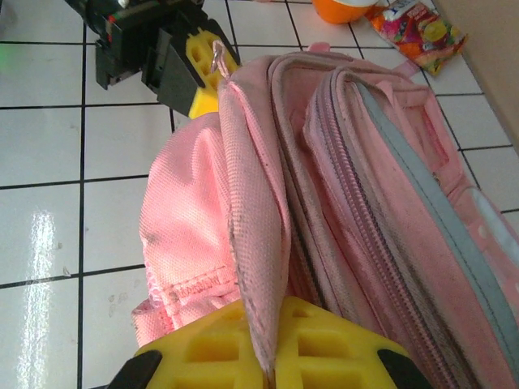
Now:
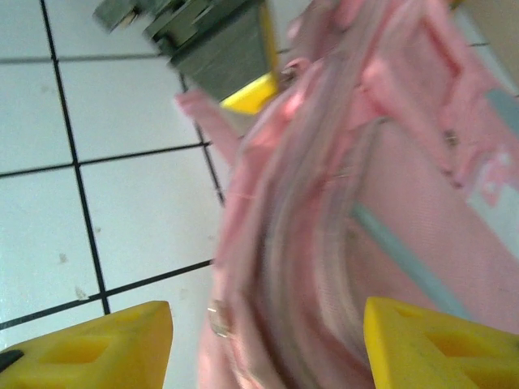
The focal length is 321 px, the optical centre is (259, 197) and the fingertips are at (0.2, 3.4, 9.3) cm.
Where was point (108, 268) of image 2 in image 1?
[88, 257]
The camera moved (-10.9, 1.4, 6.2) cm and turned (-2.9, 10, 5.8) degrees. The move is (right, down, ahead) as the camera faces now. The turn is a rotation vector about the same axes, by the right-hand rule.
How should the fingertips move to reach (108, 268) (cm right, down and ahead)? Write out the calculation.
In image 1: (88, 257)
Lens distortion: small
With the camera's turn undone = (88, 257) rotated by (2.9, -10, -5.8) degrees = (18, 268)
Disparity in x = 18 - 108 = -90 px
Pixels from centre = 18 - 259 = -241 px
Depth = (focal length · move right - pixels from centre · move ahead) / disparity = (321 · (-10.9) - (-241) · 6.2) / (-90) = (-3498.9 - (-1494.2)) / (-90) = -2004.7 / (-90) = 22.3 cm
Right of the camera = (x - centre x) · depth / focal length = (108 - 259) · 22.3 / 321 = -10.5 cm
Down from the camera = (y - centre y) · depth / focal length = (268 - 197) · 22.3 / 321 = 4.9 cm
From the fingertips = (right, down, depth) - fingertips = (-10.5, 4.9, 22.3) - (0.2, 3.4, 9.3) = (-10.7, 1.5, 13.0) cm
Is that point where the fingertips would close? no
